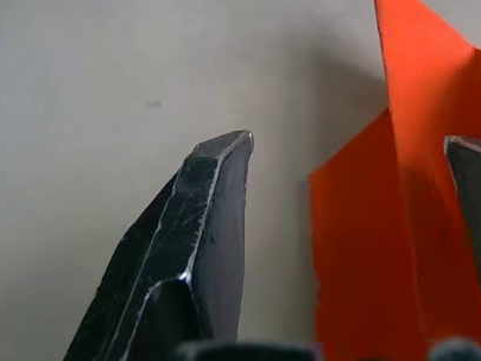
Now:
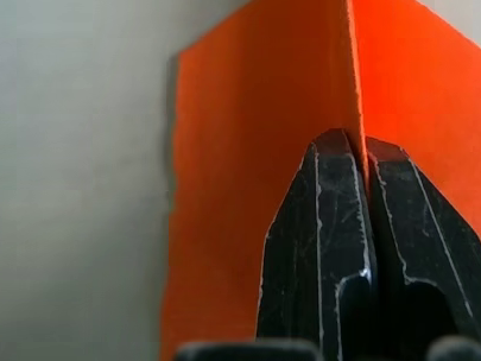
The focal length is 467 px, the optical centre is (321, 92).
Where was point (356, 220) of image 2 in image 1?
on the gripper
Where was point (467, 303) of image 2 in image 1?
on the gripper
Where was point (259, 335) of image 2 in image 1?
on the gripper
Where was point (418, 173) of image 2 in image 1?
on the gripper
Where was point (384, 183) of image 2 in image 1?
on the gripper
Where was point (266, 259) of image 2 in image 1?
on the gripper
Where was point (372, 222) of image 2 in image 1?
on the gripper
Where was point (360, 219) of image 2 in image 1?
on the gripper
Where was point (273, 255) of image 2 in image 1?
on the gripper
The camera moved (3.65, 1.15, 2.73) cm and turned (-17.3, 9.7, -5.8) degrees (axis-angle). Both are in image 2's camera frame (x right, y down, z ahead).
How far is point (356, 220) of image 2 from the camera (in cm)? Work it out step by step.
Match in image 1: it moves with the camera, so can't triangulate
Estimated depth: about 6.4 cm
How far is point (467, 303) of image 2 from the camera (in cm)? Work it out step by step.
Match in image 1: it moves with the camera, so can't triangulate
Estimated depth: about 5.6 cm
